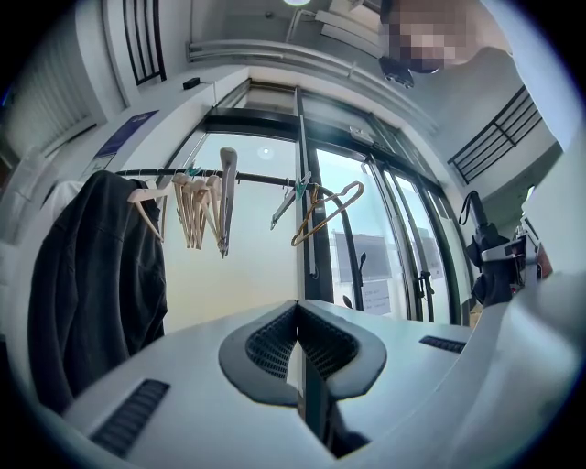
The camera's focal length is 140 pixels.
The spot at (x=294, y=227): more than 100 cm from the lens or not?
Options: Yes | No
No
What depth does the camera see the spot at (x=243, y=163) at?
Options: 53 cm | 92 cm | 31 cm | 18 cm
92 cm
Would the spot at (x=294, y=122) be farther from the viewpoint than the spot at (x=287, y=291)?
Options: No | Yes
Yes
